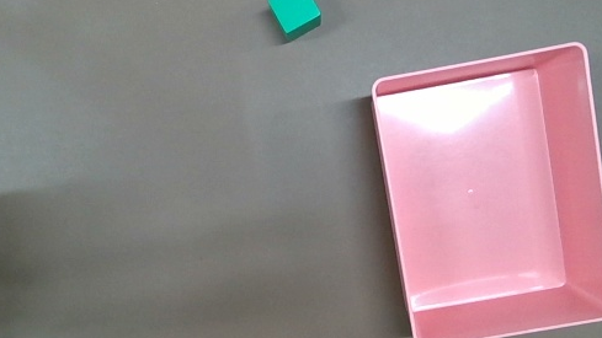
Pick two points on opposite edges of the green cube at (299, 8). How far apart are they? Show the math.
True size ≈ 4.9 cm
Edge pixels: (277, 19), (314, 1)
Size in pixels = √((314 − 277)² + (19 − 1)²) = 41 px
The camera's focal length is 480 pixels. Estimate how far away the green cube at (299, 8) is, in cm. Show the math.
Distance = focal length × true size / size in pixels = 480 × 4.9 / 41 = 57.4 cm
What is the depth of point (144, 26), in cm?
62.7
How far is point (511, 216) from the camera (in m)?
0.639
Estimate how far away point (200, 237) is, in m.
0.654
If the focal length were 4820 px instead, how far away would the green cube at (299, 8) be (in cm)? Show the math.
Distance = focal length × true size / size in pixels = 4820 × 4.9 / 41 = 576.0 cm
